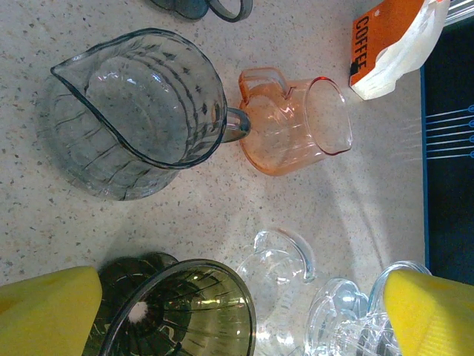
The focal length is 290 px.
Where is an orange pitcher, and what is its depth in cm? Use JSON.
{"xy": [300, 122], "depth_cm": 25.7}
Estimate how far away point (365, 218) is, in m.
0.488
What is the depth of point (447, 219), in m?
0.685
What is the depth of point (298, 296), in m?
0.360
